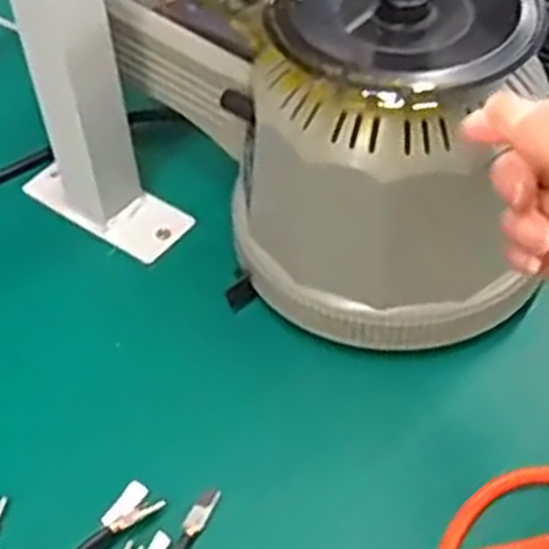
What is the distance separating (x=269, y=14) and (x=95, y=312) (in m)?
0.181

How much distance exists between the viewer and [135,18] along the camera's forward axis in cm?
46.3

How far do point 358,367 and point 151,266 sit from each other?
12.9 centimetres

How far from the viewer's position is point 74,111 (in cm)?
44.3

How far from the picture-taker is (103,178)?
478 millimetres

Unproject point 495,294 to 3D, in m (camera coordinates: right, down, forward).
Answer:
(0.100, 0.009, 0.418)

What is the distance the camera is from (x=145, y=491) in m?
0.401

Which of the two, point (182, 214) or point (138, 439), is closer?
point (138, 439)

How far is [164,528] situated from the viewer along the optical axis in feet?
1.281

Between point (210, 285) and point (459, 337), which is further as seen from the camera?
point (210, 285)

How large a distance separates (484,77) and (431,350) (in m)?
0.134

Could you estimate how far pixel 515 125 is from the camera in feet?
1.023

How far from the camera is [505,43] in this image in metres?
0.373

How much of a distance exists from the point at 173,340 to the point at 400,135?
0.531ft

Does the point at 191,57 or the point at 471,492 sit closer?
the point at 471,492

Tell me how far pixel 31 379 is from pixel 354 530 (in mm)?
171

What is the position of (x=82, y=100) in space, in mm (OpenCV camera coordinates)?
(-91, -83, 440)

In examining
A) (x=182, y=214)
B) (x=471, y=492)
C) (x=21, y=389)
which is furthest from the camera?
(x=182, y=214)

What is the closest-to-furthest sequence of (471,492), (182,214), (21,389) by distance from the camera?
(471,492), (21,389), (182,214)

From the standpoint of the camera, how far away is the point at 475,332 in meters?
0.425

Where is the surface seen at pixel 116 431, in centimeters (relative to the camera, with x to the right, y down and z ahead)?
(-7.1, 7.1, 42.8)

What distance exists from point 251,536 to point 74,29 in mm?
235

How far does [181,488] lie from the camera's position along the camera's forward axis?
1.325ft
